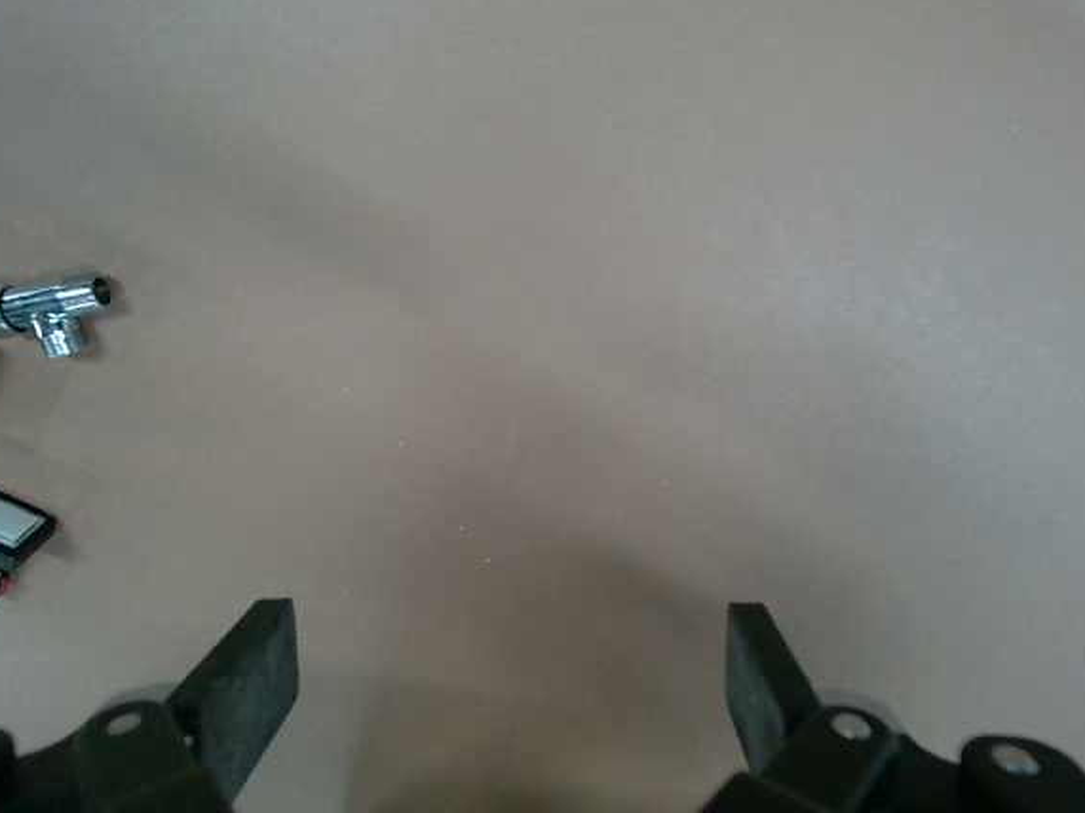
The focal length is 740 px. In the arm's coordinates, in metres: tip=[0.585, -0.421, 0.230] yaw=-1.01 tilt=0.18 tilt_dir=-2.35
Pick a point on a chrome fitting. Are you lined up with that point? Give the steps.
Chrome fitting: at (50, 312)
Going straight down, the gripper lands at: (519, 369)
Offset right in the picture ≈ -0.229 m
Offset up in the picture ≈ 0.040 m
Picture right, in the arm's axes = (cos(yaw), sin(yaw)) = (cos(-1.01), sin(-1.01)) = (0.532, -0.847)
Picture up, in the arm's axes = (-sin(yaw), cos(yaw)) = (0.847, 0.532)
Move = offset right · picture right + offset up · picture up = -0.229 · (0.532, -0.847) + 0.040 · (0.847, 0.532) = (-0.088, 0.215) m
Goal = tip + move = (0.585, -0.421) + (-0.088, 0.215) = (0.497, -0.206) m
Distance to move = √((-0.088)² + 0.215²) = 0.232 m
Lined up (within 0.02 m)? 0.232 ≥ 0.02, so no
